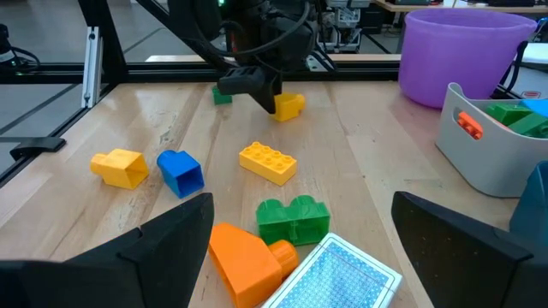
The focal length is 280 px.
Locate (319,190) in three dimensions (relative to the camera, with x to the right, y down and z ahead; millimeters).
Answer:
(50, 39, 312)

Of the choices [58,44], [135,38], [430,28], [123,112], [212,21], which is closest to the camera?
[212,21]

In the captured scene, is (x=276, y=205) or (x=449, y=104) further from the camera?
(x=449, y=104)

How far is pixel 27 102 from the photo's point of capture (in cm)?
228.9

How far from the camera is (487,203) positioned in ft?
0.966

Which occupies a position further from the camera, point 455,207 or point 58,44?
point 58,44

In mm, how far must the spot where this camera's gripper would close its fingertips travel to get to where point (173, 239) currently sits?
52

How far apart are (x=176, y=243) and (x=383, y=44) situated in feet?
12.711

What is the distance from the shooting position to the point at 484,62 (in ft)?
1.307

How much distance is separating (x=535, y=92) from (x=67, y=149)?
2.144 metres

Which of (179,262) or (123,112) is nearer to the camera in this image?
(179,262)

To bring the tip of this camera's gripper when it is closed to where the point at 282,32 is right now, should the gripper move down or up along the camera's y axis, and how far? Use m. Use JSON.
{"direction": "up", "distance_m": 0.172}

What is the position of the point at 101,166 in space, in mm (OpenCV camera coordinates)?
(-191, 12, 303)

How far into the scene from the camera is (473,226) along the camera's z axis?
0.241 feet

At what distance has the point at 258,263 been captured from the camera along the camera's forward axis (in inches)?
8.03

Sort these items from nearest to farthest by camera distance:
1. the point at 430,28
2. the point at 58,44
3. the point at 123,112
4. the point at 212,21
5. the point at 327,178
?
the point at 212,21
the point at 327,178
the point at 430,28
the point at 123,112
the point at 58,44

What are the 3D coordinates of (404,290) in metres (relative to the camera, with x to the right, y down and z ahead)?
(0.103, 0.108, 0.219)

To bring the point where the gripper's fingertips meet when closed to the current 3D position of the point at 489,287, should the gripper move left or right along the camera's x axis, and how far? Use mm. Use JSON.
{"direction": "right", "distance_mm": 39}

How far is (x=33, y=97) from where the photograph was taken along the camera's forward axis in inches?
92.50

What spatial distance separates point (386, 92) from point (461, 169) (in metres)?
0.241

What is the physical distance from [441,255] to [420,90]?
451mm

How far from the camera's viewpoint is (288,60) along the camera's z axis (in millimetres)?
368

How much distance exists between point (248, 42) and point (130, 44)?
3487 mm

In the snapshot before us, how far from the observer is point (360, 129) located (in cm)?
41.9

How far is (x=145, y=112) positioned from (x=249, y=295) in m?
0.373

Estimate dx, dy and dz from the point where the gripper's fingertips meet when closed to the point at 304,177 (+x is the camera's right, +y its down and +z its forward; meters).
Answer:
(0.024, 0.008, 0.221)

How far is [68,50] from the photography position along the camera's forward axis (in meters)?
2.800
